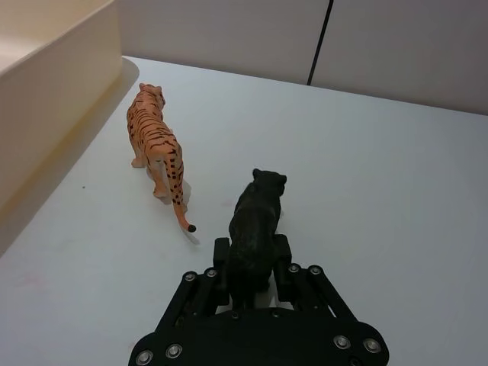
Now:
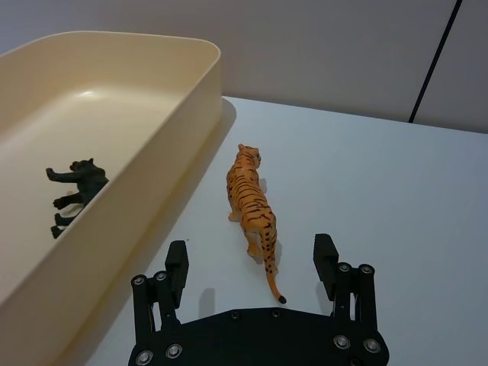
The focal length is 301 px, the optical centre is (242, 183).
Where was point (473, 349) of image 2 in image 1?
[364, 254]
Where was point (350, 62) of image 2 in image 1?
[252, 23]
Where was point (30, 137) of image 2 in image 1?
out of view
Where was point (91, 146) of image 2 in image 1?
out of view
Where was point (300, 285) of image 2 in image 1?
[210, 220]
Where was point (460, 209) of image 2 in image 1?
[350, 151]
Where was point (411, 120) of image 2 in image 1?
[309, 83]
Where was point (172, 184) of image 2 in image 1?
[63, 131]
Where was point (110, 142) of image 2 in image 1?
out of view
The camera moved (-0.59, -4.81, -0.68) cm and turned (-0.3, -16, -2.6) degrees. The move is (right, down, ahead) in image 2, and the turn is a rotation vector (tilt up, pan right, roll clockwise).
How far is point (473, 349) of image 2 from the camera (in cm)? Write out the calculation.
In image 1: (364, 254)
Lens distortion: small
Corrected for the turn = (364, 254) rotated by (0.3, 16, 2.6) degrees = (473, 273)
Disparity in y = 273 - 349 = -76 px
Pixels from centre = 273 - 183 = 90 px
Depth = (focal length × move down - pixels from centre × move ahead) / disparity = (301 × (-4.81) - 90 × (-0.68)) / (-76) = (-1447.81 - (-61.2)) / (-76) = -1386.61 / (-76) = 18.2 cm
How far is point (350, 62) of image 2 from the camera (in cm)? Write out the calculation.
In image 1: (252, 23)
Lens distortion: small
Corrected for the turn = (252, 23) rotated by (0.3, 16, 2.6) degrees = (347, 15)
Disparity in y = 15 - 62 = -47 px
Pixels from centre = 15 - 183 = -168 px
Depth = (focal length × move down - pixels from centre × move ahead) / disparity = (301 × (-4.81) - (-168) × (-0.68)) / (-47) = (-1447.81 - 114.24) / (-47) = -1562.05 / (-47) = 33.2 cm
